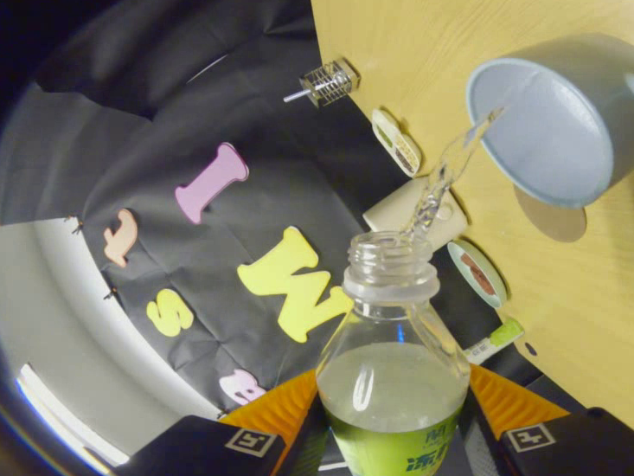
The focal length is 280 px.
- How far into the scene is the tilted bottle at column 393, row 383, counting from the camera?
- About 0.079 meters
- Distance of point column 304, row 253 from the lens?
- About 0.823 meters
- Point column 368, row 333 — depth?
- About 0.088 meters
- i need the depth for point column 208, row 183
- About 0.872 meters
